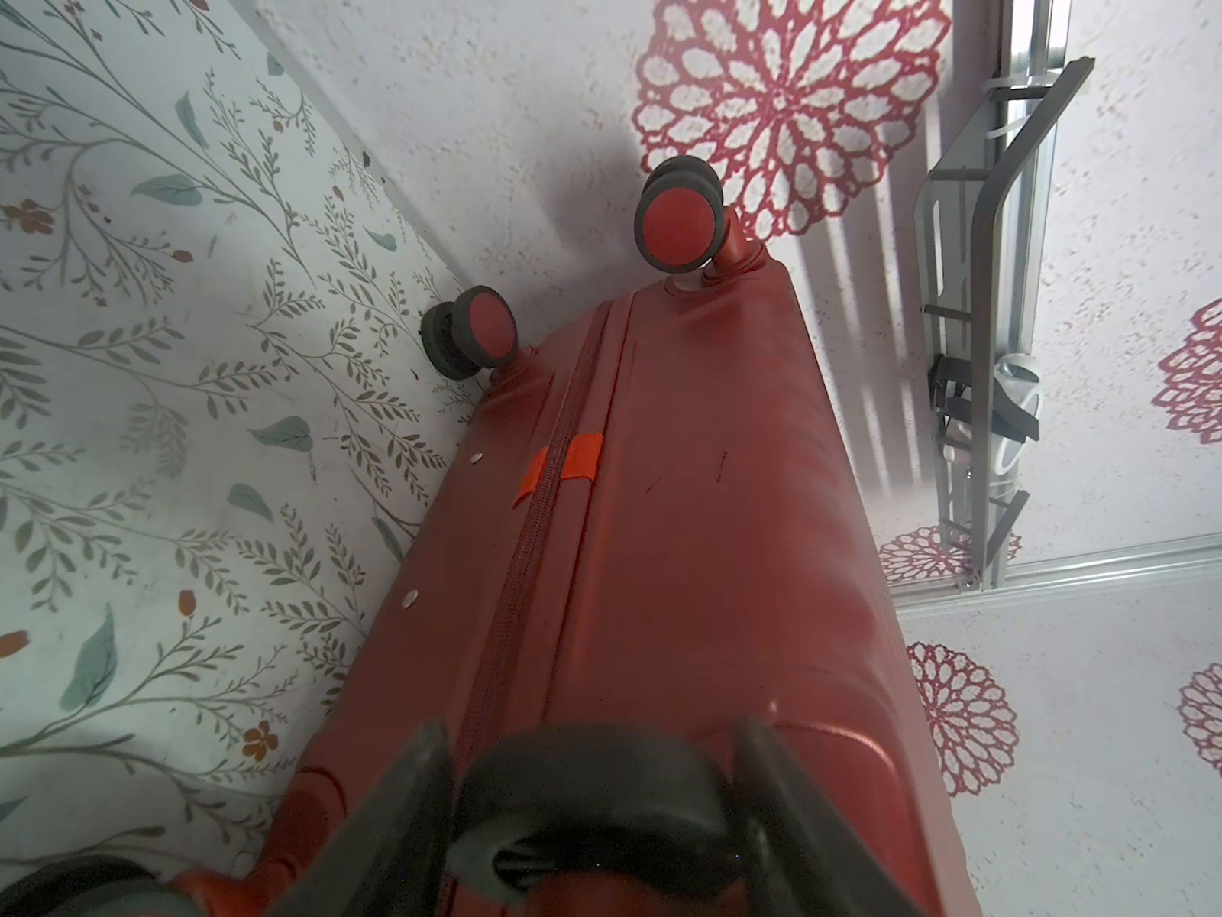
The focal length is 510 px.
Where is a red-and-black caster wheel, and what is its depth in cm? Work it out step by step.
Pixel: (677, 215)
Edges: (635, 214), (725, 214)
Size in the image = 725 − 635 = 90 px
True size ≈ 5.5 cm
Depth = focal length × true size / size in the image = 510 × 5.5 / 90 = 31.2 cm
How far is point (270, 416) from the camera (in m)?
0.26
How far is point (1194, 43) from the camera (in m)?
0.32
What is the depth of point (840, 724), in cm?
12.5
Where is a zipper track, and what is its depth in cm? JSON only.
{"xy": [499, 651], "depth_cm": 19.2}
